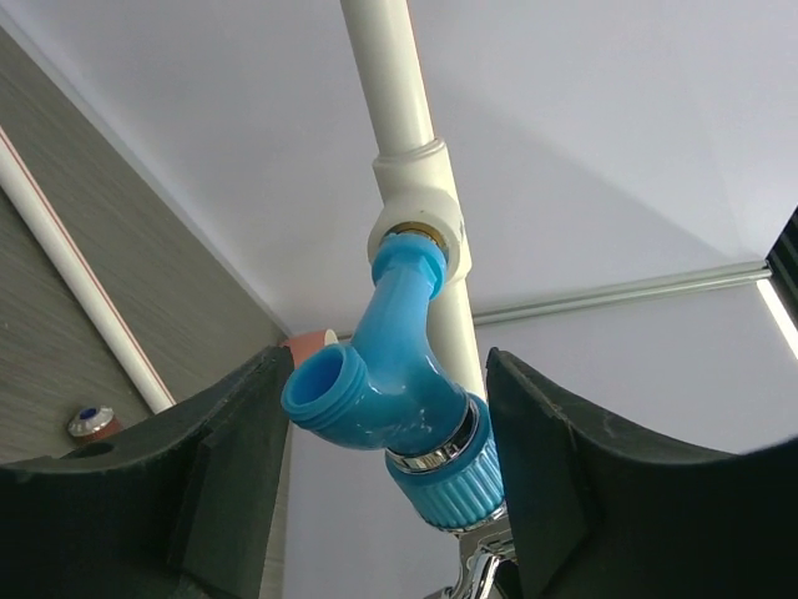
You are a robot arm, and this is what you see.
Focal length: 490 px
(1) Please say if the white pipe at x=18, y=181 is on the left or right of the tool.
Solution: Left.
(2) What is the depth value of the white pipe at x=18, y=181?
Solution: About 42.4 centimeters.
